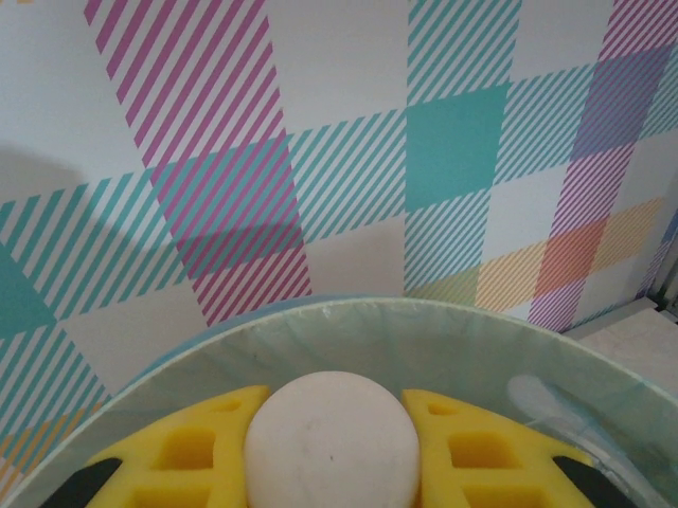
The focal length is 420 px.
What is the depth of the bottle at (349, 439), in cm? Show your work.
True span ≈ 3.0 cm
Opposite edges: (246, 439), (417, 439)
Span in pixels = 417 − 246 = 171 px
Depth = focal length × true span / span in pixels = 420 × 3.0 / 171 = 7.4 cm
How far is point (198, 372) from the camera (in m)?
0.18
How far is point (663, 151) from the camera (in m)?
0.43
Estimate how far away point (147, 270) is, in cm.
27.8
